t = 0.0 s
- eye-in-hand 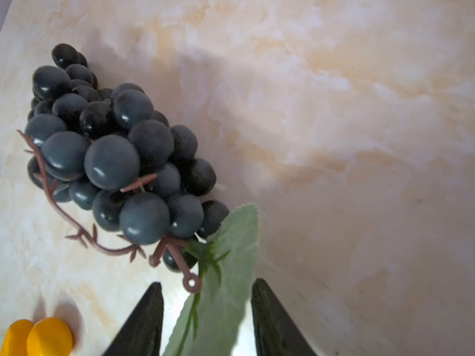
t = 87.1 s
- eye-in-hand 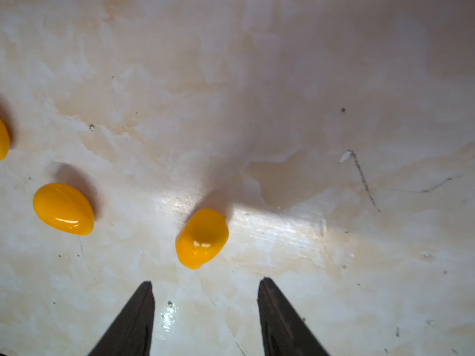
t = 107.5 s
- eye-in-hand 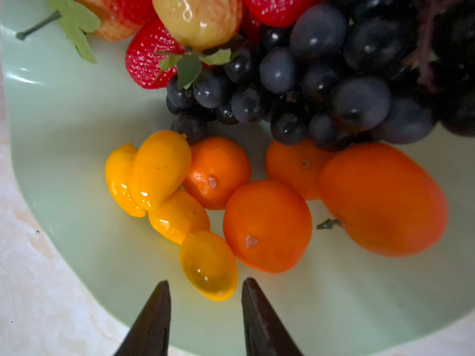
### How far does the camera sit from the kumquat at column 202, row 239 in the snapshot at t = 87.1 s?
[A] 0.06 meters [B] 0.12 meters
[B]

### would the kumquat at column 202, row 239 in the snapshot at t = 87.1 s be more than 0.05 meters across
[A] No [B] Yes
[A]

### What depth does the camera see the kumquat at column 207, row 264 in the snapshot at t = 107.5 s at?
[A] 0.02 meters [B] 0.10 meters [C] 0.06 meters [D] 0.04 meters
[B]

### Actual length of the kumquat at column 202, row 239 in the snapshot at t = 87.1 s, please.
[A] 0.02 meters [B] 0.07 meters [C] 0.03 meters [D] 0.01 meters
[C]

